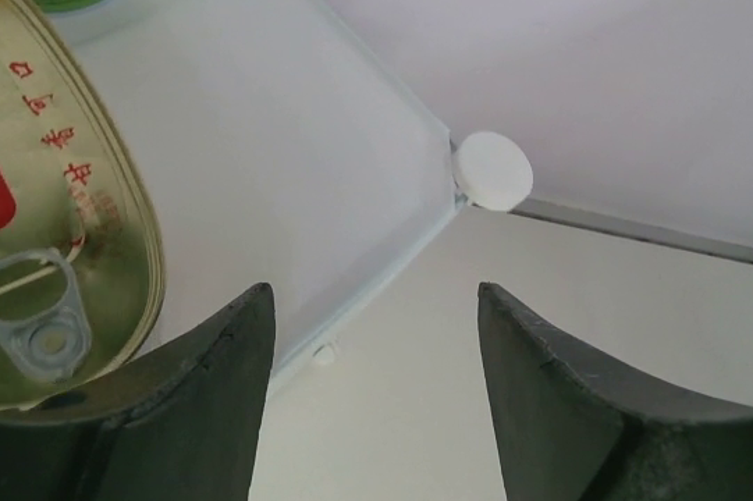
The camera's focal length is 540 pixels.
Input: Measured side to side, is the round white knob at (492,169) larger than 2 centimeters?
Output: Yep.
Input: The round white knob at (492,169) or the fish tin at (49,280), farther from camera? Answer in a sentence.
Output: When the round white knob at (492,169) and the fish tin at (49,280) are compared by camera distance, the farther is the round white knob.
